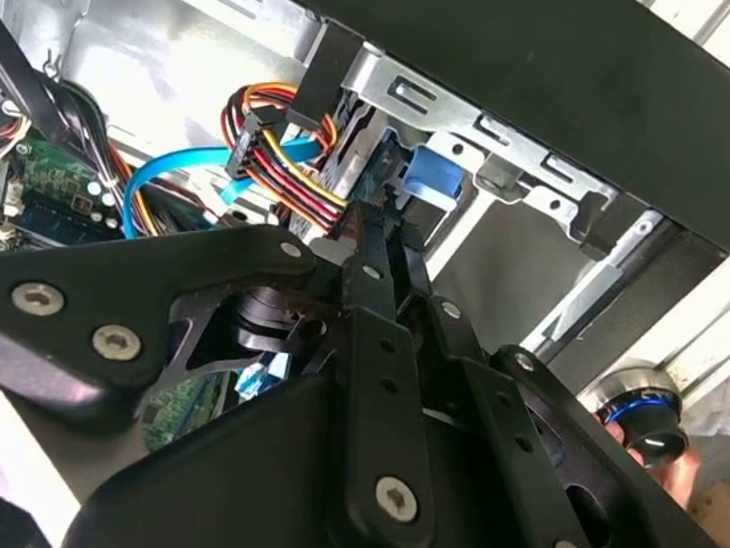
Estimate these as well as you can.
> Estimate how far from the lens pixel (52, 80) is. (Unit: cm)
19.7 cm
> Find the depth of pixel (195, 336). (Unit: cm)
9.5 cm
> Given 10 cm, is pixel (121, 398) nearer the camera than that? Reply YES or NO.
YES
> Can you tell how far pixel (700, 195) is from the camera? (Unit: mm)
146 mm
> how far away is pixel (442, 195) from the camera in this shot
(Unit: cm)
15.3 cm
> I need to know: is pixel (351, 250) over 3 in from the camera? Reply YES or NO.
YES
